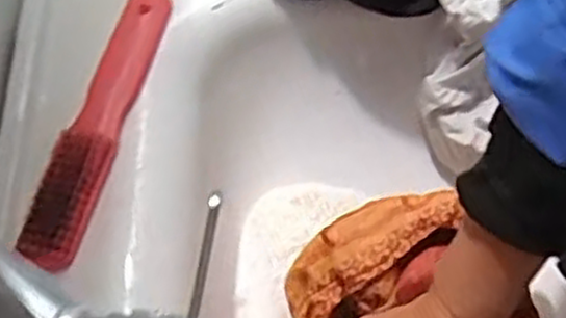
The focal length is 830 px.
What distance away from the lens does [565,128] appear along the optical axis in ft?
1.235

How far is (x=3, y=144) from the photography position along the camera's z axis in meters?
0.538

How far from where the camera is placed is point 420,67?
616mm

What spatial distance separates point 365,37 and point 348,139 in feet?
0.257

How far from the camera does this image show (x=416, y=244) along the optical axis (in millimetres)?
506

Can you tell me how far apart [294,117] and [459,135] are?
12.3 centimetres

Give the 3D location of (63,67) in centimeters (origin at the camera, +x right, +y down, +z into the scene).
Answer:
(-14.7, -6.2, 56.8)

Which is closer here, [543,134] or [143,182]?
[543,134]

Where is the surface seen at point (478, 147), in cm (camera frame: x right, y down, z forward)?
(14.0, -0.8, 58.7)

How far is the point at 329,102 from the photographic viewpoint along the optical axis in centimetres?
62.3

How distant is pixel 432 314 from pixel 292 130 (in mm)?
215

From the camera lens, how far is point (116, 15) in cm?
59.9

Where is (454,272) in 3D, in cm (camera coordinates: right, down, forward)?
(9.2, 6.1, 44.0)

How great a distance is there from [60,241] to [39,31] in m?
0.164

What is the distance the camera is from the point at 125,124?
534mm

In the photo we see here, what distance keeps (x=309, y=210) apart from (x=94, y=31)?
0.660 ft

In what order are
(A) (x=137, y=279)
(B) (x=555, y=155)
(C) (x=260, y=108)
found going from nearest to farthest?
1. (B) (x=555, y=155)
2. (A) (x=137, y=279)
3. (C) (x=260, y=108)

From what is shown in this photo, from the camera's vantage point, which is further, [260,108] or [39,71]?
[260,108]

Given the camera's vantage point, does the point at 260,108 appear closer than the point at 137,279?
No

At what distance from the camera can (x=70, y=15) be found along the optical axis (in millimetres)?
588

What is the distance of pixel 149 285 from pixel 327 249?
4.43 inches

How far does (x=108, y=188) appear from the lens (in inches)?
20.19

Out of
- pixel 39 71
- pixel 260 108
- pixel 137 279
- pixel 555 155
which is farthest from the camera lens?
pixel 260 108
